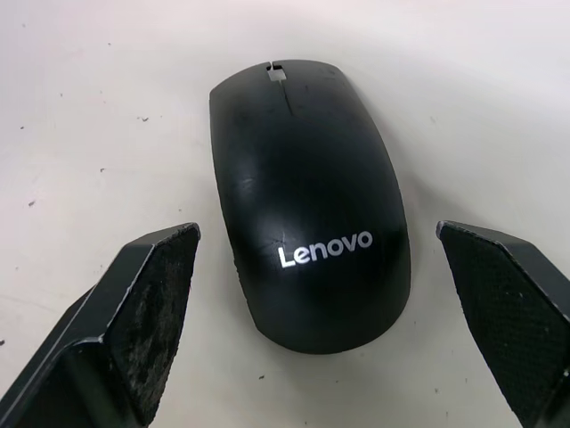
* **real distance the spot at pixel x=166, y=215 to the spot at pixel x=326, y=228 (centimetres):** 6
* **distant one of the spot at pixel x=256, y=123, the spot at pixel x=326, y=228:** spot at pixel x=256, y=123
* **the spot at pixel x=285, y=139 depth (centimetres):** 11
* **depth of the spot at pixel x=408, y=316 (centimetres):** 11
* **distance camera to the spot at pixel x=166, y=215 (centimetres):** 13
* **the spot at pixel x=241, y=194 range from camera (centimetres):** 11
